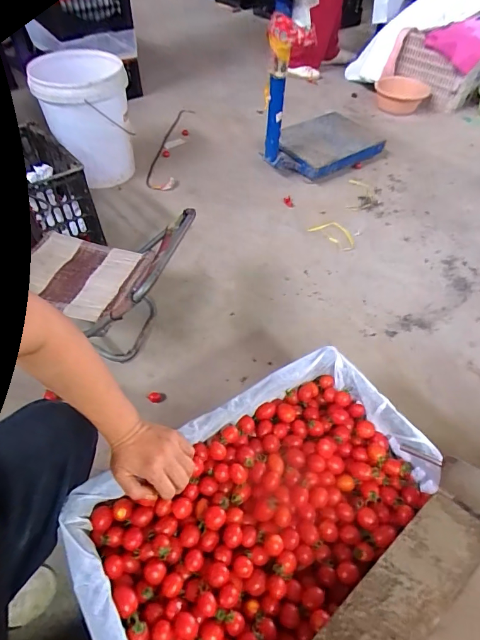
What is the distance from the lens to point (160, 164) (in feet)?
5.096

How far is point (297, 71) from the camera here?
2.042 meters

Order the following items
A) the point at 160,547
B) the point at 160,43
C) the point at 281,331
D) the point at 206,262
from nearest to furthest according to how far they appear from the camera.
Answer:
1. the point at 160,547
2. the point at 281,331
3. the point at 206,262
4. the point at 160,43

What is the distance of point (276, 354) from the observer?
100.3cm

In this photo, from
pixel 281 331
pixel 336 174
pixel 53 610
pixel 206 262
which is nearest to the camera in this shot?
pixel 53 610

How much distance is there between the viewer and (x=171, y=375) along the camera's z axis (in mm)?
963

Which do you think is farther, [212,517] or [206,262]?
[206,262]

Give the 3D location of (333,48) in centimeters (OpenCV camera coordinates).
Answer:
(50.8, -147.7, 212.1)

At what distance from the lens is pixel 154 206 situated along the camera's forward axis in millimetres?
1392

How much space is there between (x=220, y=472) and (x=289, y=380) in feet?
0.592

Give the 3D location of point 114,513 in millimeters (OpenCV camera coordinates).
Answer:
(-173, 267, 541)

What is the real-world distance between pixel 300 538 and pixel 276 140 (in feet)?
4.146

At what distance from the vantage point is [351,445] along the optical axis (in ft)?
2.076

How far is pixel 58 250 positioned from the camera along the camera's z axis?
3.136ft

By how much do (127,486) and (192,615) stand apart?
17.0cm

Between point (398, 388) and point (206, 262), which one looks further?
point (206, 262)

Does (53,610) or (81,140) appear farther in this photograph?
(81,140)

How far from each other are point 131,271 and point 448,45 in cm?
186.0

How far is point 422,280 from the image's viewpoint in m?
1.201

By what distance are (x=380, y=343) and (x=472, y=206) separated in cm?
80.8

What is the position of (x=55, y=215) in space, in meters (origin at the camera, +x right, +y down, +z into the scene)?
(-0.504, -0.287, 1.068)

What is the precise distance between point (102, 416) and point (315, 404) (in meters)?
0.348

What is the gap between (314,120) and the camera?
1713 millimetres
